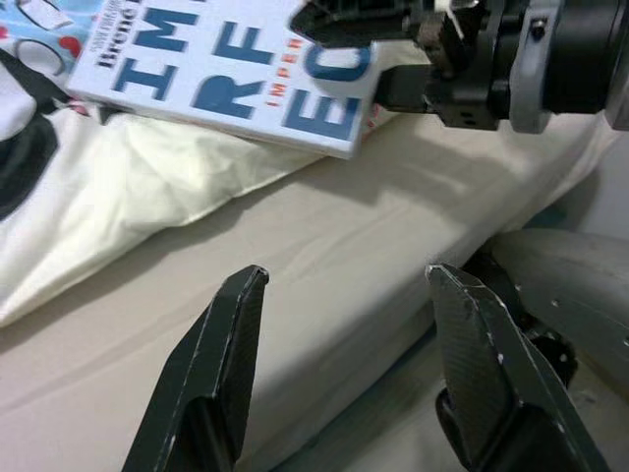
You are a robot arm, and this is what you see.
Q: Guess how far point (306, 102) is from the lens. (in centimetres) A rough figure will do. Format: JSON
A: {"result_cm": 24}
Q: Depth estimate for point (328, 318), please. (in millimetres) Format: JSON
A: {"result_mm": 235}
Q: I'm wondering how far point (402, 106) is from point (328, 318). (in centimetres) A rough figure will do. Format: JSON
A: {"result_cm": 13}
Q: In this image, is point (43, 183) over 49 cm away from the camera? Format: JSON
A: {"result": false}
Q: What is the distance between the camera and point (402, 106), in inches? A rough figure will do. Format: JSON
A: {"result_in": 9}
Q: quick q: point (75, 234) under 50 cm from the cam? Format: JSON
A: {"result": true}
